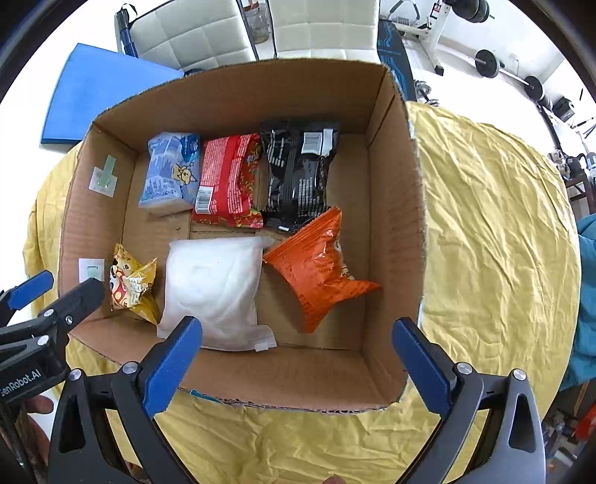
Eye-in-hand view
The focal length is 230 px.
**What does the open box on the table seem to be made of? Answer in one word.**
Cardboard

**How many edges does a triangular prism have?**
A triangular prism has nine edges.

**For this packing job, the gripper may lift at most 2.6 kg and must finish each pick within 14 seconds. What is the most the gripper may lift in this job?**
The gripper may lift at most 2.6 kg.

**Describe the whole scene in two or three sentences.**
An open box holding several colorful packets and a white pouch sits on a table covered with a yellow cloth. Black gripper arms with blue pads reach in from the lower part of the view. Pale chairs and some weights on a bar can be seen in the background.

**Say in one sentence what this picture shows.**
It shows a top-down view of robot grippers around an open box with snack-like packets inside, set on a yellow cloth.

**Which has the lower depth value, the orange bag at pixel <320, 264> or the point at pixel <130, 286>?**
orange bag

